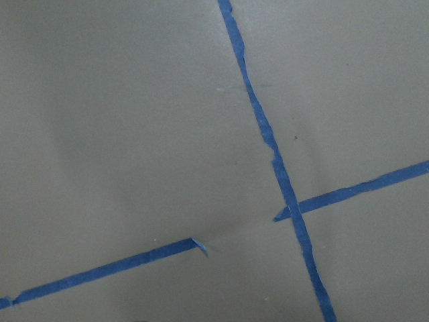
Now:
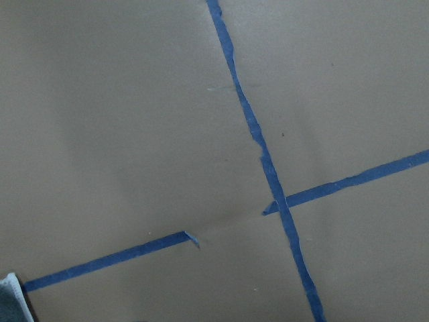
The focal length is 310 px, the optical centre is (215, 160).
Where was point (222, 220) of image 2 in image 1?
[231, 226]
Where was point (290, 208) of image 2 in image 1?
[303, 215]
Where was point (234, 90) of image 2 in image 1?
[244, 90]
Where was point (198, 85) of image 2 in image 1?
[206, 85]
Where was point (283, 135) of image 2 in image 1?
[295, 137]
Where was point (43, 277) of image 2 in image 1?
[41, 286]
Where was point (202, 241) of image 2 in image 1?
[210, 248]
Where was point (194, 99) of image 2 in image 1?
[202, 99]
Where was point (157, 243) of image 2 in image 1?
[162, 251]
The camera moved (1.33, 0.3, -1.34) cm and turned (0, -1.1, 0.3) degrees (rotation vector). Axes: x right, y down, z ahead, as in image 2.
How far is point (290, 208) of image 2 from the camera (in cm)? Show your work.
Same point in image 1: (303, 215)
Lens distortion: small
Corrected for the turn = (303, 215) rotated by (0, 1.1, -0.3) degrees = (310, 215)
Parallax in x = 310 - 290 = 20 px
Pixels from centre = 310 - 215 = 95 px
Depth = (focal length * move right - pixels from centre * move ahead) / parallax = (310 * 1.33 - 95 * (-1.34)) / 20 = (412.3 - (-127.3)) / 20 = 539.6 / 20 = 27.0 cm
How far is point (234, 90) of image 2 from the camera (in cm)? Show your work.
Same point in image 1: (244, 90)
Lens distortion: small
Corrected for the turn = (244, 90) rotated by (0, 1.1, -0.3) degrees = (250, 90)
Parallax in x = 250 - 234 = 16 px
Pixels from centre = 250 - 215 = 35 px
Depth = (focal length * move right - pixels from centre * move ahead) / parallax = (310 * 1.33 - 35 * (-1.34)) / 16 = (412.3 - (-46.9)) / 16 = 459.2 / 16 = 28.7 cm
